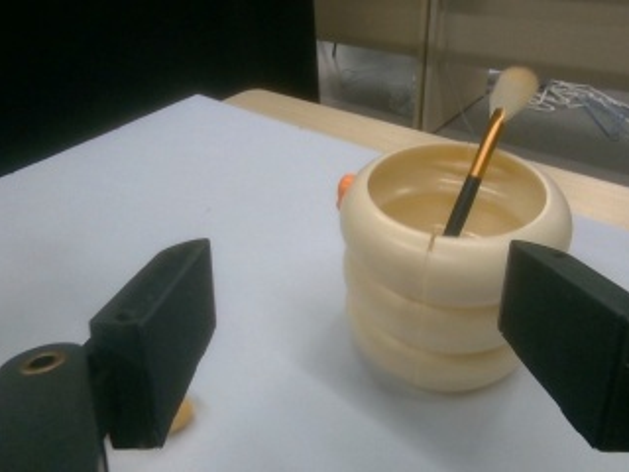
Is the spot at pixel (x=398, y=321) more remote from the camera than the spot at pixel (x=138, y=56)? (Y/N)
N

The spot at pixel (x=77, y=303) or the spot at pixel (x=458, y=343): which one is nearer the camera?
The spot at pixel (x=458, y=343)

camera to the spot at pixel (x=67, y=197) distance pls
40.5 centimetres

Could you estimate how far the spot at pixel (x=370, y=270) is from the camera?
19.5 centimetres

how far away is the spot at pixel (x=67, y=197) from the spot at pixel (x=594, y=388)
44.0 centimetres

